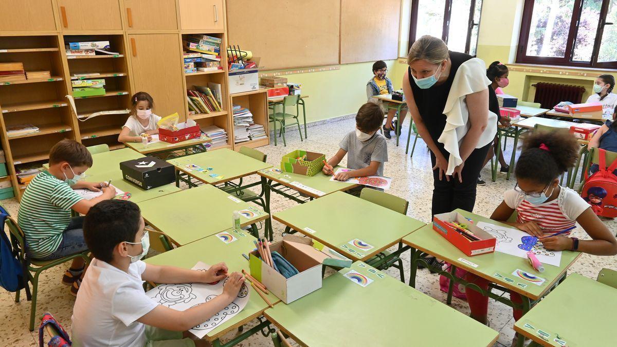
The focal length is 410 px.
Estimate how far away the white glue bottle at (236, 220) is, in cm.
218.8
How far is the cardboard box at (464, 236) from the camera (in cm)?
199.3
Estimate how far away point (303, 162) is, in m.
3.10
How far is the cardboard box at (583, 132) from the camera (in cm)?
444.5
